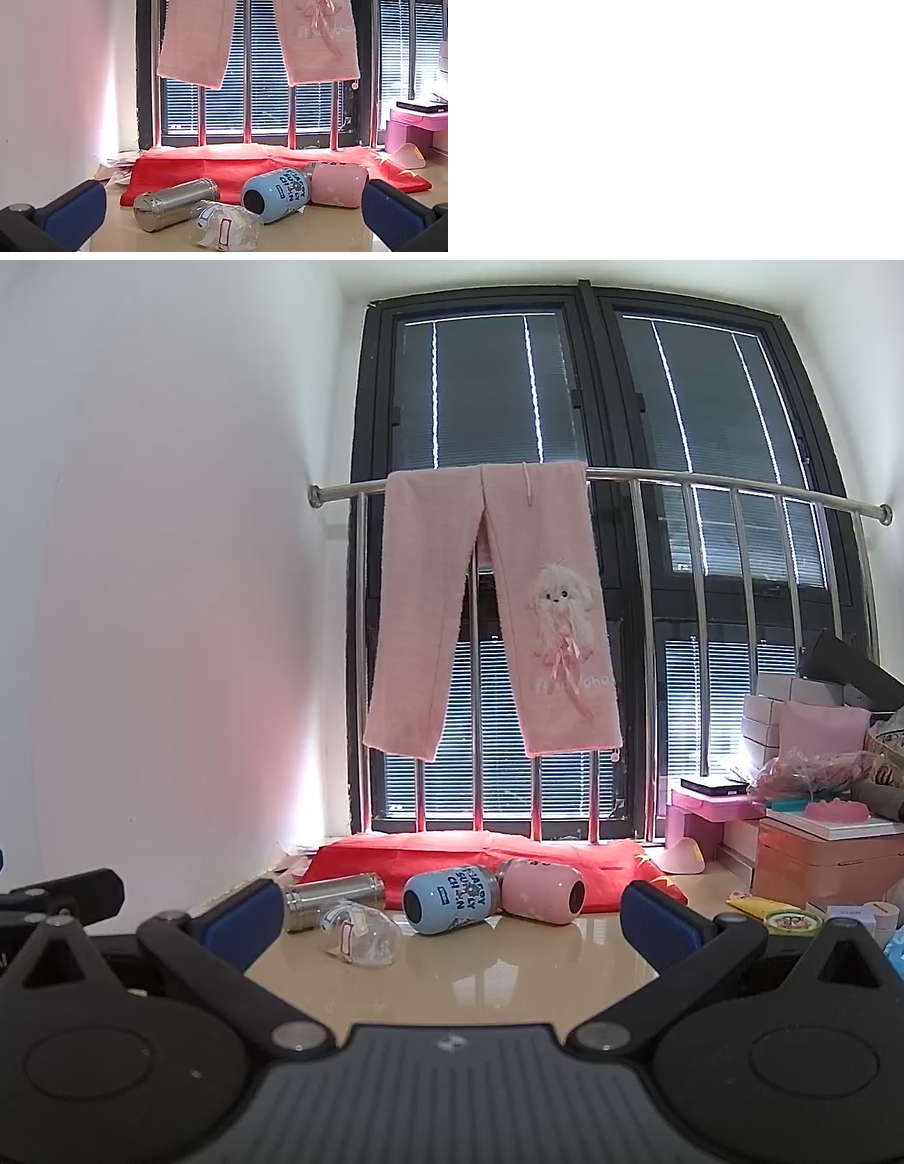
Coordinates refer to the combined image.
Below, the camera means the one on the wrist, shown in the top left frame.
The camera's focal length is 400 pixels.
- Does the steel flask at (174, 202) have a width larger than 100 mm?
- No.
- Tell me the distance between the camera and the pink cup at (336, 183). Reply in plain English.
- In camera coordinates, the pink cup at (336, 183) has a depth of 698 mm.
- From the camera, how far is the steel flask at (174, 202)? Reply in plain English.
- The camera's distance to the steel flask at (174, 202) comes out to 638 mm.
